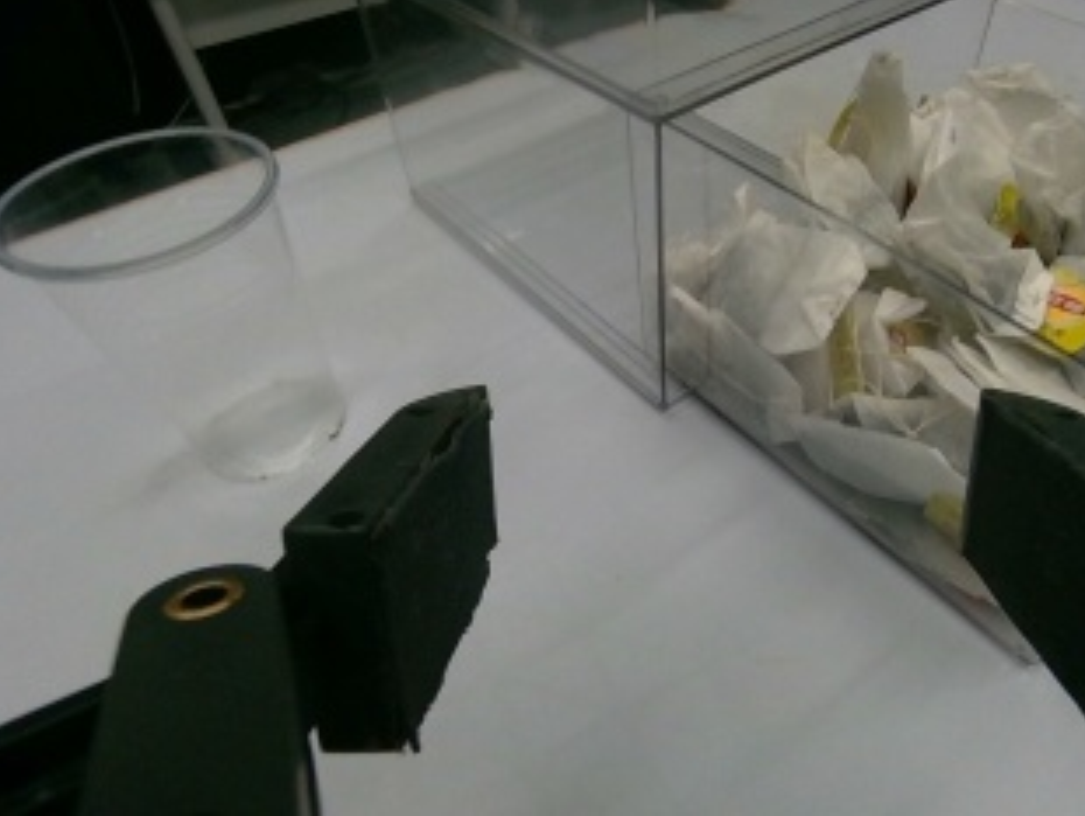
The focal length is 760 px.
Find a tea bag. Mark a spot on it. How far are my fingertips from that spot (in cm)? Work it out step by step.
Where the fingertips would meet: at (727, 439), depth ≈ 11.2 cm
Tea bag: at (789, 271), depth ≈ 22.7 cm
Ahead = object depth - fingertip depth = 22.7 - 11.2 = 11.5 cm
Right of the fingertips ≈ 3.0 cm
Down from the fingertips ≈ -4.3 cm
Straight-line distance = √(ahead² + right² + down²) = √(11.5² + 3.0² + (-4.3)²) = 12.6 cm
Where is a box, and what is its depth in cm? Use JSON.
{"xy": [638, 124], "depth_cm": 19.4}
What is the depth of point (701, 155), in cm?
20.5
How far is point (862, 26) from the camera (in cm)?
22.2
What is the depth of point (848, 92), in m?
0.246
